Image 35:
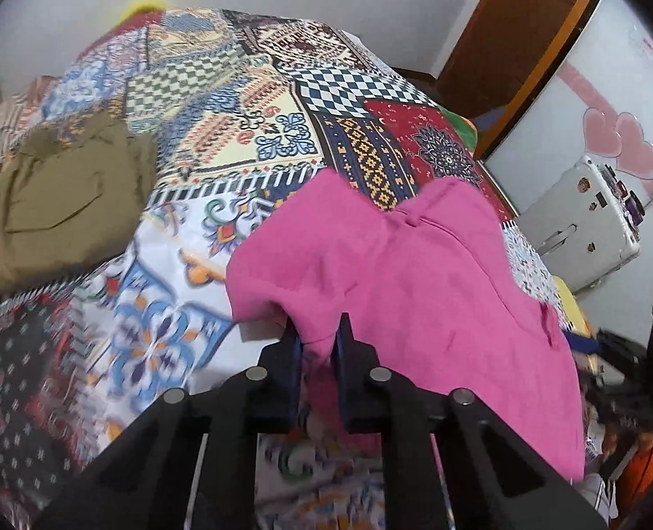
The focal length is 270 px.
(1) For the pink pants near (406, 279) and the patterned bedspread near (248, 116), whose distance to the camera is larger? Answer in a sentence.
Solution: When the pink pants near (406, 279) and the patterned bedspread near (248, 116) are compared by camera distance, the farther is the patterned bedspread.
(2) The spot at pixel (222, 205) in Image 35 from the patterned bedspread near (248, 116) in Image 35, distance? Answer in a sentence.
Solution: The actual distance between the spot at pixel (222, 205) in Image 35 and the patterned bedspread near (248, 116) in Image 35 is close to 0.093 metres.
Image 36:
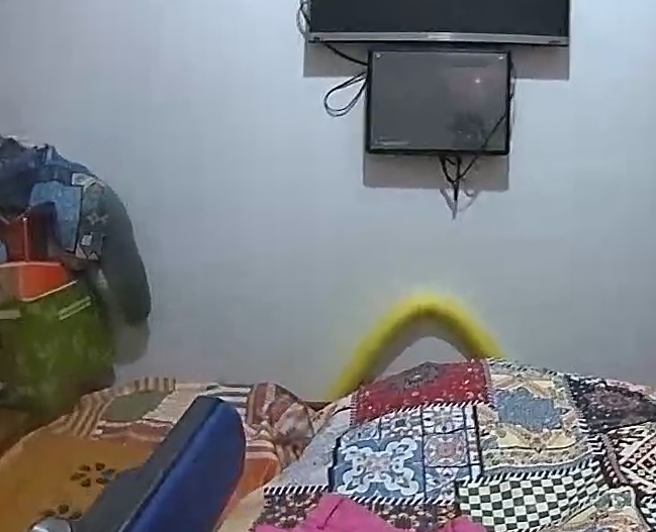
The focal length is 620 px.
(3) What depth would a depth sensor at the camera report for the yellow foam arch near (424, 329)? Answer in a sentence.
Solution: The distance from the camera to the yellow foam arch near (424, 329) comes out to 1.776 metres.
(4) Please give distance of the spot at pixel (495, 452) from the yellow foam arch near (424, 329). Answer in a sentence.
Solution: The segment joining the spot at pixel (495, 452) and the yellow foam arch near (424, 329) has a length of 0.940 metres.
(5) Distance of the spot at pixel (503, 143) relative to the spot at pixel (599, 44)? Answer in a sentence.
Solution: A straight line from the spot at pixel (599, 44) to the spot at pixel (503, 143) would be 0.416 metres long.
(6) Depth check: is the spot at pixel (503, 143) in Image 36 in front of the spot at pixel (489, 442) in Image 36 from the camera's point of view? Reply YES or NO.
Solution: NO.
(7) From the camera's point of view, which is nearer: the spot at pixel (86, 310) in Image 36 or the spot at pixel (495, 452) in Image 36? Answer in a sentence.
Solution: Of the spot at pixel (86, 310) in Image 36 and the spot at pixel (495, 452) in Image 36, the one in front from the camera's view is the spot at pixel (495, 452) in Image 36.
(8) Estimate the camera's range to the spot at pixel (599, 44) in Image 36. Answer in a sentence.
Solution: The spot at pixel (599, 44) in Image 36 lies at roughly 1.552 metres from the camera.
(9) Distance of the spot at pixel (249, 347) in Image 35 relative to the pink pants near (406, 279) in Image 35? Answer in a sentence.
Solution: The distance of the pink pants near (406, 279) in Image 35 from the spot at pixel (249, 347) in Image 35 is about 0.095 metres.
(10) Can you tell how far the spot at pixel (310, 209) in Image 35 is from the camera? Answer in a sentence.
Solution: Seen from the camera, the spot at pixel (310, 209) in Image 35 lies at a depth of 0.158 metres.
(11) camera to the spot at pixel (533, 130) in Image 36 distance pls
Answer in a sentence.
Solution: The camera depth at the spot at pixel (533, 130) in Image 36 is 1.634 metres.
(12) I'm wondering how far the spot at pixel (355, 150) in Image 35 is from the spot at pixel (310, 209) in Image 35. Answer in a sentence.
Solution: From the spot at pixel (310, 209) in Image 35 to the spot at pixel (355, 150) in Image 35 it is 0.105 metres.
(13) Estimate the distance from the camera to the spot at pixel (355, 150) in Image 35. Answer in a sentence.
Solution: Measured from the camera, the spot at pixel (355, 150) in Image 35 is 0.228 metres away.
